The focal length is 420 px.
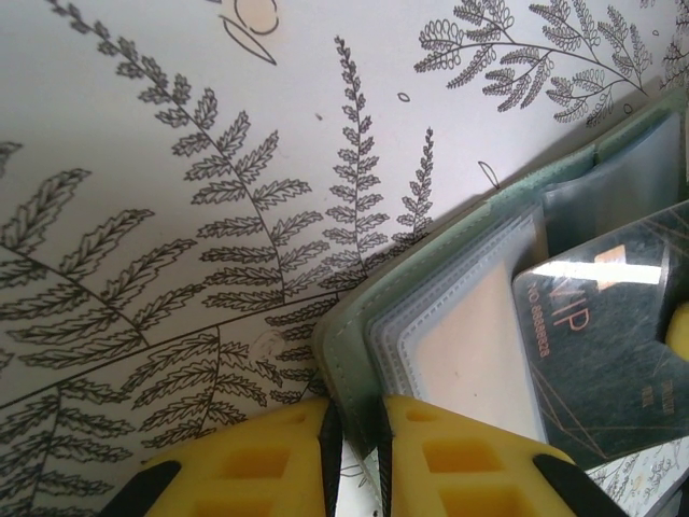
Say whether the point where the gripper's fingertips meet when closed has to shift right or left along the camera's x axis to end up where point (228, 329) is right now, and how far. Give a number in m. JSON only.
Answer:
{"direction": "left", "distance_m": 0.023}

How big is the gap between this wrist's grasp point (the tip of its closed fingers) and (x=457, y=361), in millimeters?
27

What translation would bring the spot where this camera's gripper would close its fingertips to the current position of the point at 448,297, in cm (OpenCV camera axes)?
(2.1, -2.6, 0.1)

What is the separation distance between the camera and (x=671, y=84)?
0.513 feet

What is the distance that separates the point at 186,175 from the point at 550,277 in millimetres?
89

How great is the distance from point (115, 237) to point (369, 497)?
8.8 cm

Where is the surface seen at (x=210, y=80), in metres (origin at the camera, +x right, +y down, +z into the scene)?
(-0.021, -0.028, 0.065)

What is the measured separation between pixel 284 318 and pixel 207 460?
0.028 meters

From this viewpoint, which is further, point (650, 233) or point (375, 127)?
point (650, 233)

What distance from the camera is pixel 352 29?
3.03 inches

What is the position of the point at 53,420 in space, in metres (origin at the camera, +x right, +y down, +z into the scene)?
(-0.044, 0.024, 0.062)

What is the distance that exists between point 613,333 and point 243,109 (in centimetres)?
11.2

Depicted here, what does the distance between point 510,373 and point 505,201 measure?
0.152ft

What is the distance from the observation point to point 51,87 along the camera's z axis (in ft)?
0.177

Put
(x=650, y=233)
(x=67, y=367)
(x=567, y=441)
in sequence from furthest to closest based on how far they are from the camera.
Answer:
(x=567, y=441) > (x=650, y=233) > (x=67, y=367)

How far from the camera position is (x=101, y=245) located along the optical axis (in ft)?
0.200

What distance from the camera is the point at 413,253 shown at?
0.309 feet

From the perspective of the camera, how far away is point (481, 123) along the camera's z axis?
0.102 m

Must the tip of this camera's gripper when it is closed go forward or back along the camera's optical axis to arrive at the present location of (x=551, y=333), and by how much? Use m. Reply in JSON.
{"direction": "forward", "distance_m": 0.019}

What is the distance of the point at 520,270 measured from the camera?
109 mm

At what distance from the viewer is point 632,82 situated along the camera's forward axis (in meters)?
0.139

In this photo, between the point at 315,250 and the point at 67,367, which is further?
the point at 315,250

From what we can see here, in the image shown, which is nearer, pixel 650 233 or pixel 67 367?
pixel 67 367

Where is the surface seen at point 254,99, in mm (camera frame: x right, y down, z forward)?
(-16, -26, 69)

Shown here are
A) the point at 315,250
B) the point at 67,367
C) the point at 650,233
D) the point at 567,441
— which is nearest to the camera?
the point at 67,367

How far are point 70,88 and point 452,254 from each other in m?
0.079

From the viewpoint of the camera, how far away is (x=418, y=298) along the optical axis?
0.299 ft
